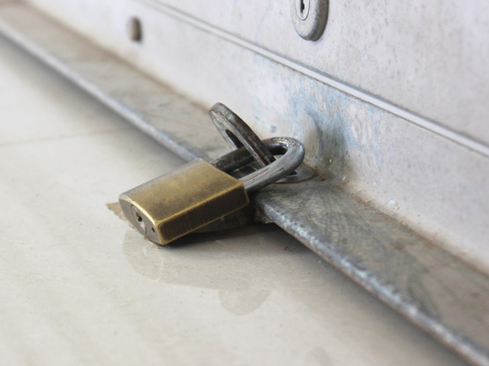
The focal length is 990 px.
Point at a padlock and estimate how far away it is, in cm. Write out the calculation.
Location: (203, 191)
Opposite edges: (131, 221), (304, 149)
Size in pixels = √((304 - 131)² + (221 - 149)²) = 187 px
Physical size ≈ 5.6 cm
Depth = focal length × physical size / size in pixels = 990 × 5.6 / 187 = 29.6 cm
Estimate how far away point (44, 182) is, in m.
0.352
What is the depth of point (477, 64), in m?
0.258
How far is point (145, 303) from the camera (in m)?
0.277
